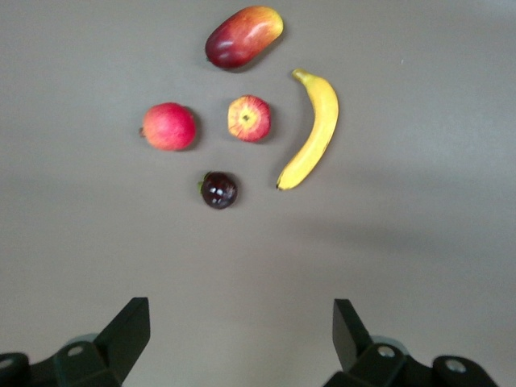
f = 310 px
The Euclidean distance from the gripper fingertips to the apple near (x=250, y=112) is 343 mm.
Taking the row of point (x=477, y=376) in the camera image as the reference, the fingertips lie above it.
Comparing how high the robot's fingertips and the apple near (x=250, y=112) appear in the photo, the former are lower.
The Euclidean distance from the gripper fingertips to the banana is 387 mm.
